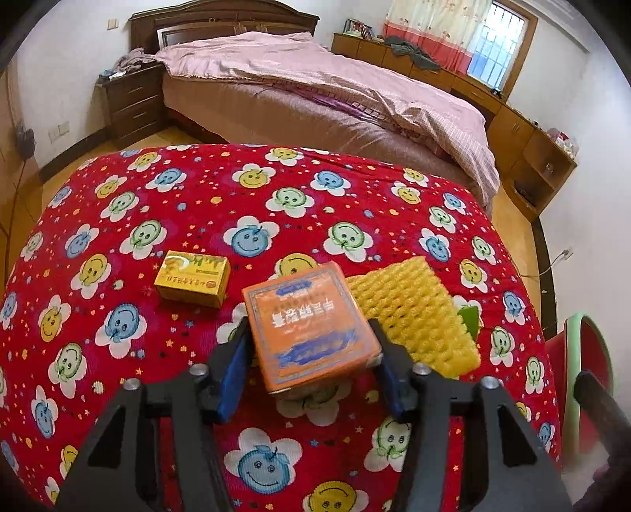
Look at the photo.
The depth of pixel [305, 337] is 90 mm.
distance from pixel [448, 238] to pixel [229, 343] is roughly 217 mm
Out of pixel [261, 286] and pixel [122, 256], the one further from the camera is pixel [122, 256].
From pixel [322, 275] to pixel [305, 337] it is 29 mm.
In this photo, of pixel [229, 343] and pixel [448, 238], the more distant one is pixel [448, 238].
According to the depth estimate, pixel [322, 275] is 107 mm from the camera.
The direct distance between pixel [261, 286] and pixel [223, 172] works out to 156 mm.
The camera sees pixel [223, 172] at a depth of 210 mm.
